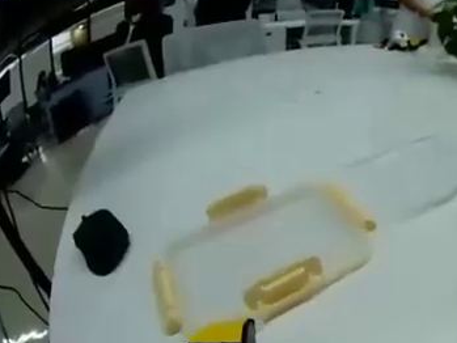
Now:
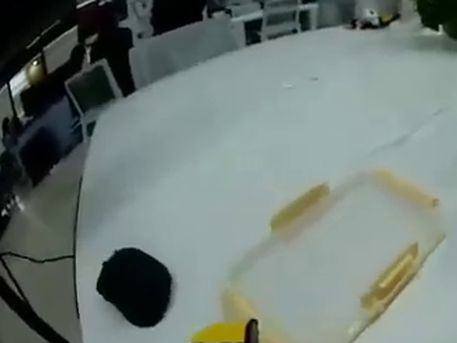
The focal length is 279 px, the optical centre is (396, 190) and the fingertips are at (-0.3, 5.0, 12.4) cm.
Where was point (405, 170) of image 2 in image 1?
[355, 190]
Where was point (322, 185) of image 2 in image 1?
[261, 187]
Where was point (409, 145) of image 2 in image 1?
[369, 167]
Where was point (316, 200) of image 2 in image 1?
[252, 201]
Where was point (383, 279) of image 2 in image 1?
[267, 283]
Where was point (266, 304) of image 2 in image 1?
[190, 282]
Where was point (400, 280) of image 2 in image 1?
[297, 290]
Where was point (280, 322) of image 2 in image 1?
[191, 300]
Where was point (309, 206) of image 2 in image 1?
[245, 205]
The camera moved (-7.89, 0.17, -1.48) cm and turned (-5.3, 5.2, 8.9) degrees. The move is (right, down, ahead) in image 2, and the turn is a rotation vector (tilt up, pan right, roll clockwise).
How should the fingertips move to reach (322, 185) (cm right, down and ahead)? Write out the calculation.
Same point in image 1: (261, 187)
Lens distortion: too large to triangulate
Estimated depth ≈ 23.0 cm
Right of the camera = (x - centre x) · depth / focal length = (322 - 396) · 23.0 / 279 = -6.1 cm
Down from the camera = (y - centre y) · depth / focal length = (185 - 190) · 23.0 / 279 = -0.4 cm
Offset = (right, down, depth) - fingertips = (-6.1, -0.4, 23.0) - (-0.3, 5.0, 12.4) = (-5.8, -5.4, 10.6) cm
Between the fingers? no
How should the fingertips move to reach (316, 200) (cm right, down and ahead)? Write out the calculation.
Same point in image 1: (252, 201)
Lens distortion: too large to triangulate
Estimated depth ≈ 23.2 cm
Right of the camera ≈ -6.9 cm
Down from the camera ≈ 0.9 cm
Offset = (right, down, depth) - fingertips = (-6.9, 0.9, 23.2) - (-0.3, 5.0, 12.4) = (-6.6, -4.1, 10.8) cm
Between the fingers? no
